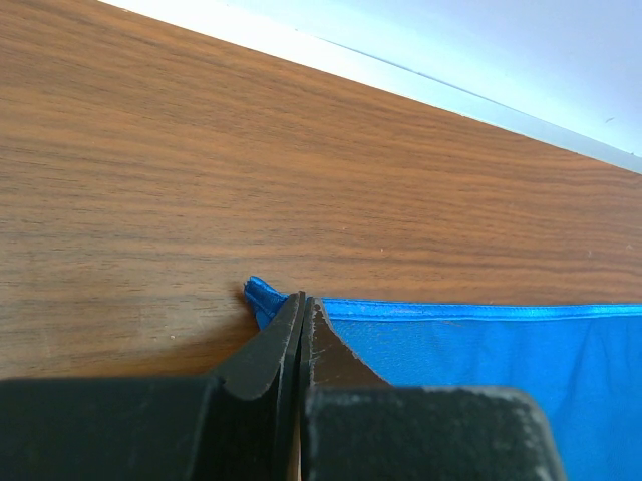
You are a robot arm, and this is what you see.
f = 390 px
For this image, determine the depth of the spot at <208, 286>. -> Looks like 0.140 meters.
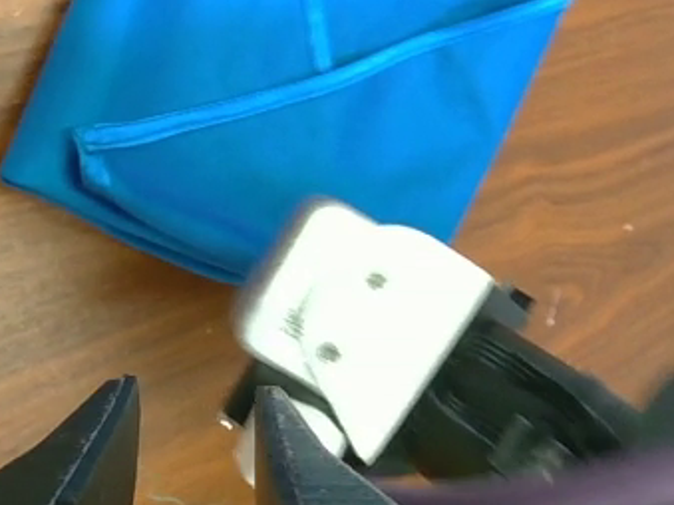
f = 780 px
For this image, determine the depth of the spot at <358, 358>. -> Looks like 0.178 meters.
